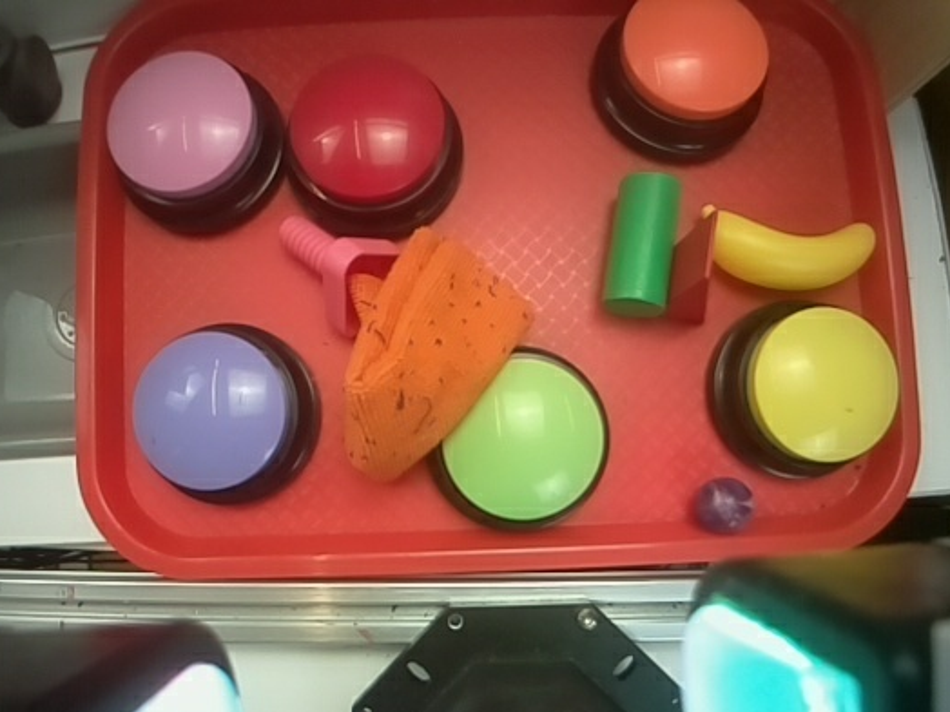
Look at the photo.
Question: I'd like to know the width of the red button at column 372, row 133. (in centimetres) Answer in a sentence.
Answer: Width-wise, the red button at column 372, row 133 comes in at 7.4 centimetres.

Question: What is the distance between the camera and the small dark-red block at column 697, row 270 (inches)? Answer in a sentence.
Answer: From the lens, the small dark-red block at column 697, row 270 is about 10.2 inches away.

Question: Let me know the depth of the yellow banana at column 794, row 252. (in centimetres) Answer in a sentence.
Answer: Seen from the camera, the yellow banana at column 794, row 252 lies at a depth of 27.7 centimetres.

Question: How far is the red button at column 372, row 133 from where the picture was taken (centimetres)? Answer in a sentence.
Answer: In camera coordinates, the red button at column 372, row 133 has a depth of 26.2 centimetres.

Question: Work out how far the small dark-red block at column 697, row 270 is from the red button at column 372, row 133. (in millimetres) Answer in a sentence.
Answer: The small dark-red block at column 697, row 270 and the red button at column 372, row 133 sit about 156 millimetres from each other.

